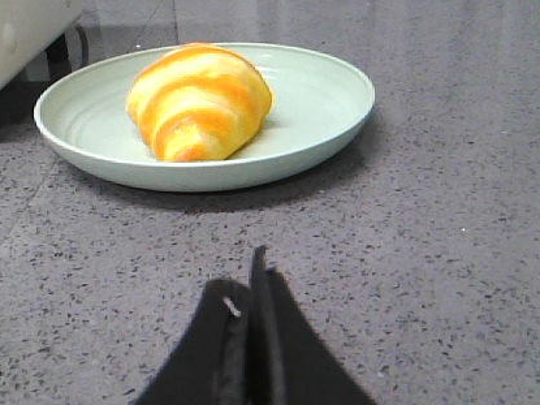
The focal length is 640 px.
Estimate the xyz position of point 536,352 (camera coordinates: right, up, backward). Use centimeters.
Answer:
(8.9, -5.0, -22.8)

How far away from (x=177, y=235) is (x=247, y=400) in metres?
0.197

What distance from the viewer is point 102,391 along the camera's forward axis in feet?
0.701

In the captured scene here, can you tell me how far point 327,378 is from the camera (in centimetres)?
8.2

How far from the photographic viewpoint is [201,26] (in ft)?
2.011

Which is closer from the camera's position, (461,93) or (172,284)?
(172,284)

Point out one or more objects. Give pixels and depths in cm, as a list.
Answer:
- plate [324, 115]: 39.2 cm
- bread [198, 100]: 33.3 cm

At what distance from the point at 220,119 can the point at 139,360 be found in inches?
5.69

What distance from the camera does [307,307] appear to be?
249 millimetres

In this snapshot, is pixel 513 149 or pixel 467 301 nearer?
pixel 467 301

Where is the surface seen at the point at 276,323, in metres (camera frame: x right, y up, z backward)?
(0.001, -0.017, -0.095)

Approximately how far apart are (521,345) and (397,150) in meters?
0.154

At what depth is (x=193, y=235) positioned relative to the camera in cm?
29.2

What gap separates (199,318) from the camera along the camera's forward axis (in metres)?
0.097

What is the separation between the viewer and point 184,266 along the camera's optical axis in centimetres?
27.2

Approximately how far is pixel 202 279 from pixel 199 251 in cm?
1.9

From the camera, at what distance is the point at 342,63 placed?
1.346 ft
